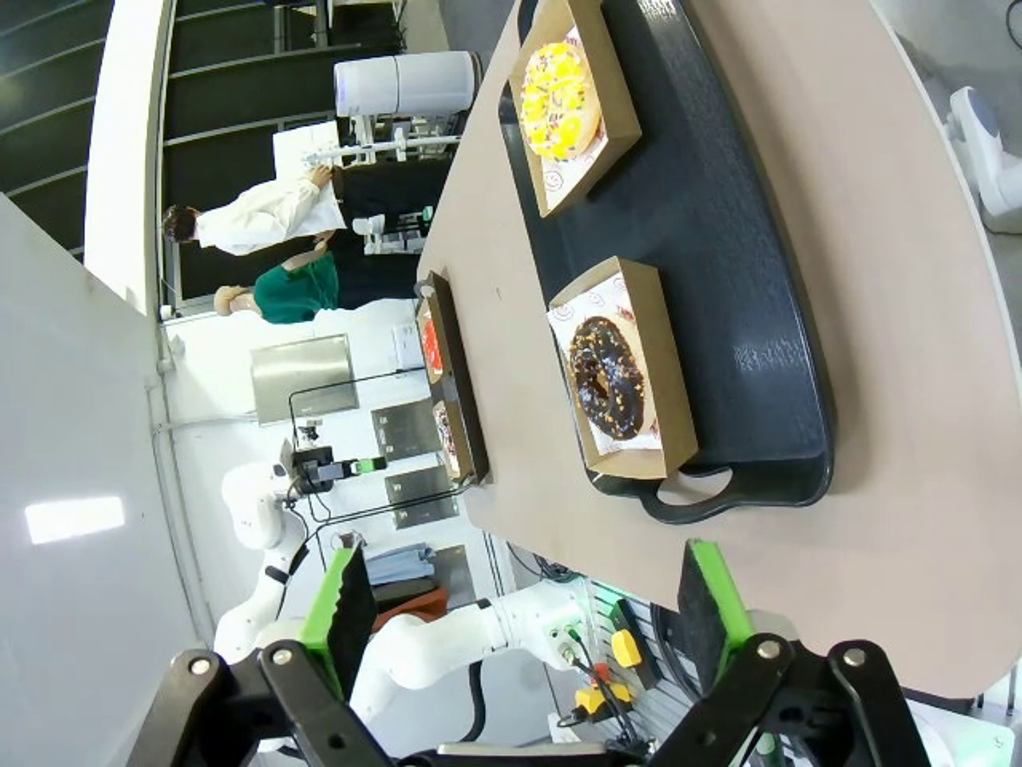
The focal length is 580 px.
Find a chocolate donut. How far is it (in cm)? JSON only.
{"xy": [609, 376], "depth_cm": 40.7}
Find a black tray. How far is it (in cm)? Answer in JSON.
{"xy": [679, 206], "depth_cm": 33.7}
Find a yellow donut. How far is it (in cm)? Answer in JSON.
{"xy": [559, 115], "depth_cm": 38.3}
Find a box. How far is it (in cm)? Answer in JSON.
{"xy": [623, 136], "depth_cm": 33.6}
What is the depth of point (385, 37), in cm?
415.3
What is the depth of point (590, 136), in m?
0.370
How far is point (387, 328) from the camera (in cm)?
447.6
